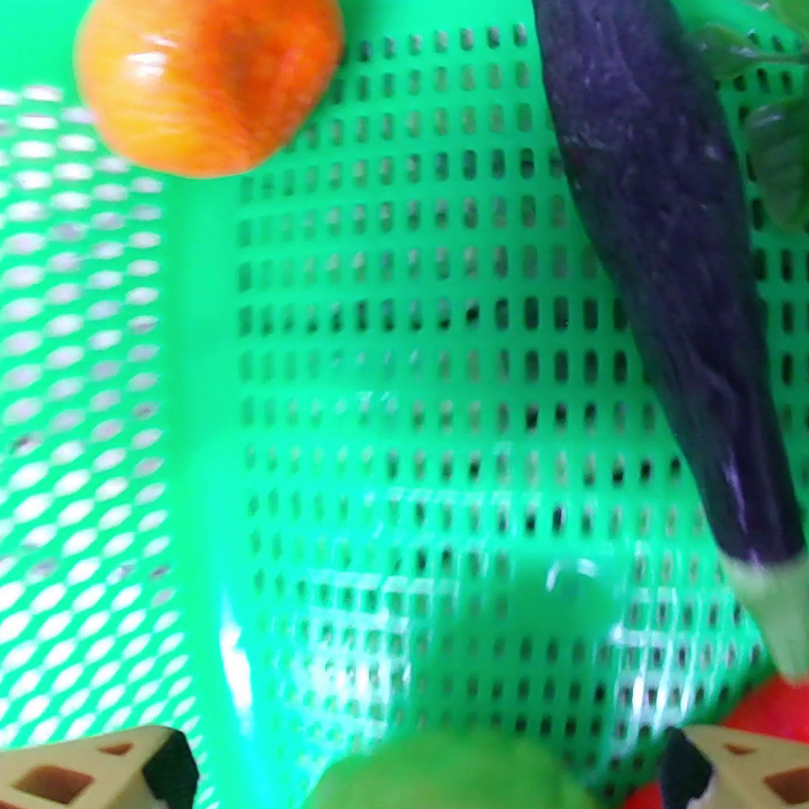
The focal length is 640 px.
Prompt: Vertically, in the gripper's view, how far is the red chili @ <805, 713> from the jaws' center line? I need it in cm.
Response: 3.0 centimeters down

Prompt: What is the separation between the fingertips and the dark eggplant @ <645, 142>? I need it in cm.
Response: 10.4 centimeters

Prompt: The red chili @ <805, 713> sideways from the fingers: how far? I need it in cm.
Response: 8.4 centimeters to the right

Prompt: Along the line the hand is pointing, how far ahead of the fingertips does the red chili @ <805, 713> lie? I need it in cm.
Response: 1.1 centimeters

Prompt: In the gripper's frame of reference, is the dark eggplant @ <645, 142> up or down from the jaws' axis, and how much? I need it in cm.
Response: 8.0 centimeters up

